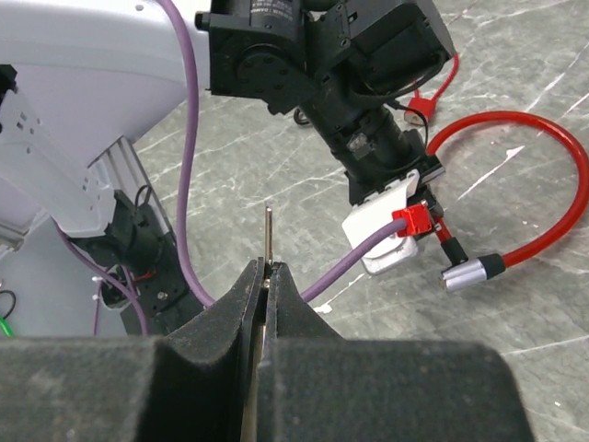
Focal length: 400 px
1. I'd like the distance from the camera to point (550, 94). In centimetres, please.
48.8cm
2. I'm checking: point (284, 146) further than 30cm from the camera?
Yes
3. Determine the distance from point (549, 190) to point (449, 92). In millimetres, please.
187mm
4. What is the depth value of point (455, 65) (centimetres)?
55.5cm
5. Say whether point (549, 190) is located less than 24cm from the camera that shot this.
No
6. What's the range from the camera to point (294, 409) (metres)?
0.030m
